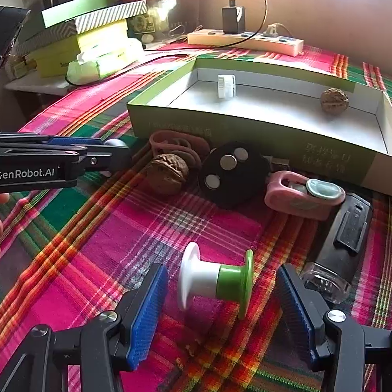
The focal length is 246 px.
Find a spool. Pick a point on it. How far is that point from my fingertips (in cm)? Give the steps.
Where the fingertips would meet: pixel (221, 274), depth ≈ 12.9 cm
Spool: pixel (217, 282), depth ≈ 10.2 cm
Ahead = object depth - fingertip depth = 10.2 - 12.9 = -2.7 cm
Right of the fingertips ≈ -0.2 cm
Down from the fingertips ≈ -0.4 cm
Distance = √(ahead² + right² + down²) = √((-2.7)² + (-0.2)² + (-0.4)²) = 2.7 cm
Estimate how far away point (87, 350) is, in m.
0.06
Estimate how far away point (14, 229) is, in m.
0.15
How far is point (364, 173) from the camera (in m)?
0.15
